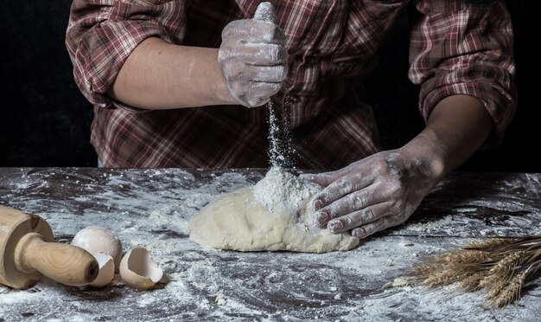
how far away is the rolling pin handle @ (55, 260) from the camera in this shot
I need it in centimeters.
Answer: 125.7 centimeters, roughly.
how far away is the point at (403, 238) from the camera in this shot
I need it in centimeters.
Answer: 148.6 centimeters, roughly.
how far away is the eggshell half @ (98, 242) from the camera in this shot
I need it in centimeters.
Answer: 136.1 centimeters, roughly.
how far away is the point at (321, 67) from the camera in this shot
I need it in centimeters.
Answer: 174.5 centimeters, roughly.
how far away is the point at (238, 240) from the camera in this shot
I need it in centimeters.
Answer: 142.7 centimeters, roughly.
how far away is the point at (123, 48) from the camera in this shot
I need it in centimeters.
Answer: 154.3 centimeters, roughly.
